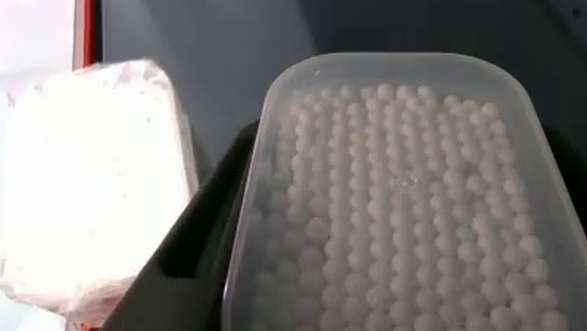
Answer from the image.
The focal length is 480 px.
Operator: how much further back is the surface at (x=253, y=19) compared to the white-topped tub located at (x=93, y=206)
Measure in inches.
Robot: 6.4 inches, approximately.
